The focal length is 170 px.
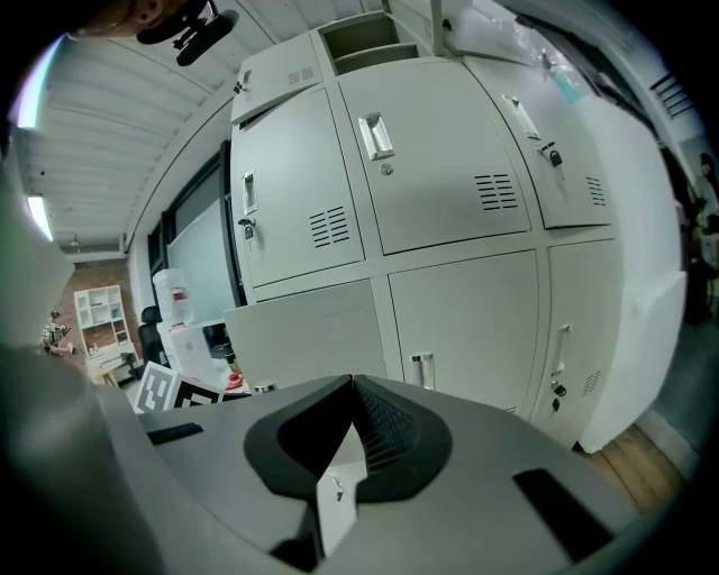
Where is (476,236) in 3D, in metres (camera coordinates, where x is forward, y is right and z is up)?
(0.223, 0.187, 0.085)

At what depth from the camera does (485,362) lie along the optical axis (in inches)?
9.56

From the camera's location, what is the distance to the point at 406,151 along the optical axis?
0.751 ft

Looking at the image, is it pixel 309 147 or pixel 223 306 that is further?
pixel 223 306

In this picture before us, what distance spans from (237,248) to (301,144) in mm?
268

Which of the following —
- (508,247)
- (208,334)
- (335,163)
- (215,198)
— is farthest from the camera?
(208,334)

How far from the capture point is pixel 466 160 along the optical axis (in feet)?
0.675

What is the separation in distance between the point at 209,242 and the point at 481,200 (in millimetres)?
2062

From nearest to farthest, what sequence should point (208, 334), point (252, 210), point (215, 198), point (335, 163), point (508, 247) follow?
1. point (508, 247)
2. point (335, 163)
3. point (252, 210)
4. point (215, 198)
5. point (208, 334)

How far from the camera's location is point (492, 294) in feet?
0.748

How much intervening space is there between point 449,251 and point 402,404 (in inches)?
9.39

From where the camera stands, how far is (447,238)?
0.236 meters

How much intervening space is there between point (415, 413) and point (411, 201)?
27.2 cm

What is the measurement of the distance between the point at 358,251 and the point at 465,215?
0.591ft

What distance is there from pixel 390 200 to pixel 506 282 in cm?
22.8

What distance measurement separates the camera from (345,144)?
0.251 m

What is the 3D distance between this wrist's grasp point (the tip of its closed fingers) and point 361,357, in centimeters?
20.8

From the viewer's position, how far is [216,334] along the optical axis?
1.966m

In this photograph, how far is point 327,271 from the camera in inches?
11.55

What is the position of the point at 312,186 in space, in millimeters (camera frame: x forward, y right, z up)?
(278, -78, 192)

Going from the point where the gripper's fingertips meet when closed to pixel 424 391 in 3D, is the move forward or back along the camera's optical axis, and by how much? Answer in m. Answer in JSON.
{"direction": "back", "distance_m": 0.026}

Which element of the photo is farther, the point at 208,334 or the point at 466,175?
the point at 208,334

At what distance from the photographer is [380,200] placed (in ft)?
0.831

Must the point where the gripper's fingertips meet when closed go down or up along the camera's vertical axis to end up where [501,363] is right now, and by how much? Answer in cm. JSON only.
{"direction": "down", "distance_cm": 7.5}

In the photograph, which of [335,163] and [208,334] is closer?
[335,163]

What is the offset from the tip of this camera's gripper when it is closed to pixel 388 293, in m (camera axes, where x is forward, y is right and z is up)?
(0.166, 0.060, 0.049)

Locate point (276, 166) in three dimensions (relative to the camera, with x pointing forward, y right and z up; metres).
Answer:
(0.290, -0.165, 0.261)
